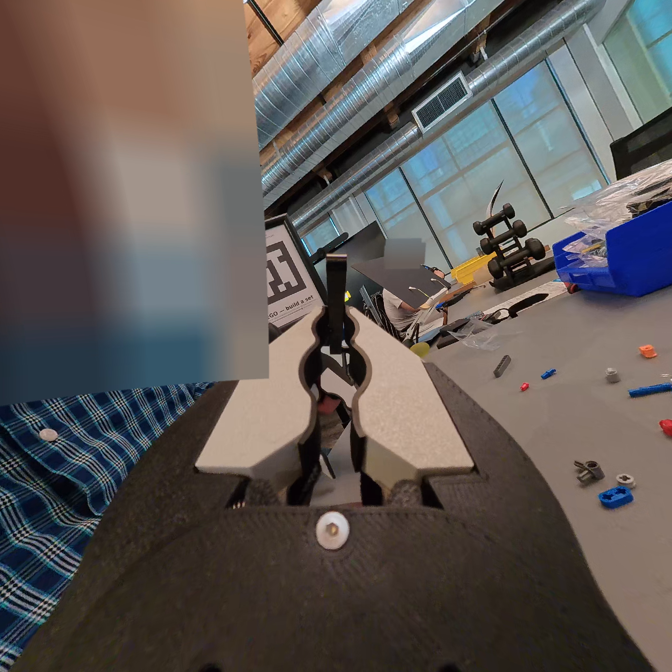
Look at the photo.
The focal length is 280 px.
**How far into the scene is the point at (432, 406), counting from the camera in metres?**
0.08

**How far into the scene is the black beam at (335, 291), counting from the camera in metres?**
0.12

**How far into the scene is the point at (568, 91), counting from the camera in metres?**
3.81

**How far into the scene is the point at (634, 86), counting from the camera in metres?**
3.48

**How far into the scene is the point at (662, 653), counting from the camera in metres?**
0.10

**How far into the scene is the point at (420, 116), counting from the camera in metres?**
3.73

